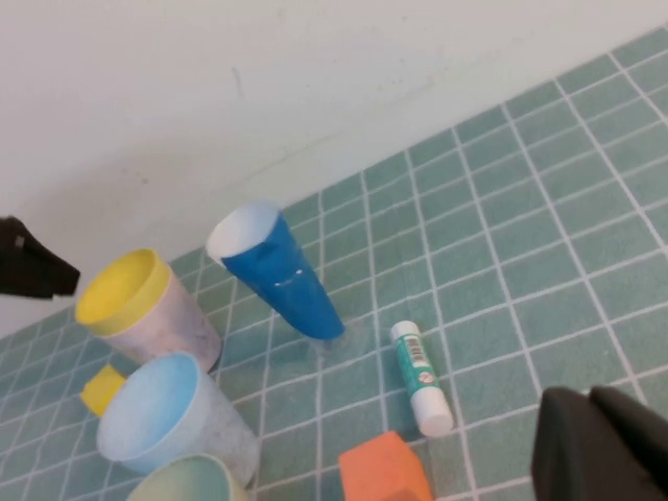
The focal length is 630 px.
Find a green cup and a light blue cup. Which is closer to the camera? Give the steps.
Green cup: pixel (200, 477), depth: about 32.5 cm
Light blue cup: pixel (170, 412), depth: about 38.9 cm
Depths: 32.5 < 38.9
Closer to the camera: green cup
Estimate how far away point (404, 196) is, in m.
0.493
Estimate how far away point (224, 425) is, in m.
0.361
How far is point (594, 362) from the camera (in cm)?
32.2
